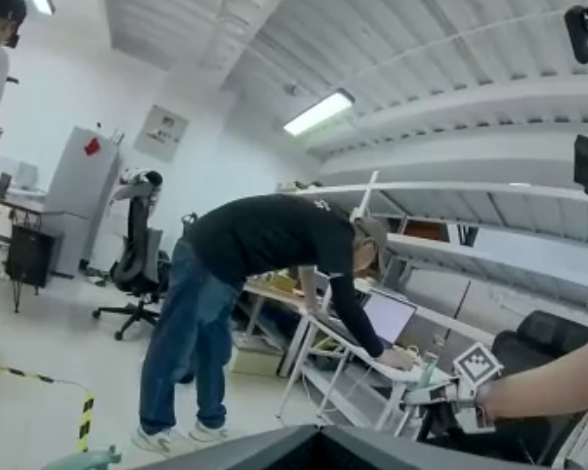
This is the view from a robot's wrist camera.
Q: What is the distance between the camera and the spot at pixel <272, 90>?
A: The photo places the spot at pixel <272, 90> at a depth of 3.58 meters.
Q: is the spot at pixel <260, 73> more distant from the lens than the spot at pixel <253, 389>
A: yes
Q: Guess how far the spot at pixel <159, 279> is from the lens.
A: The range from the camera to the spot at pixel <159, 279> is 1.97 meters.
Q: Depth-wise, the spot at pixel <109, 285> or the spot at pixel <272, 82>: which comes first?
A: Looking at the spot at pixel <109, 285> and the spot at pixel <272, 82>, what sits nearer the lens is the spot at pixel <109, 285>.
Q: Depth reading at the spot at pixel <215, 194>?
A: The camera sees the spot at pixel <215, 194> at a depth of 3.72 meters.
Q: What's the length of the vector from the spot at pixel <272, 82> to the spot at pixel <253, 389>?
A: Going straight from the spot at pixel <272, 82> to the spot at pixel <253, 389> covers 3.60 meters.
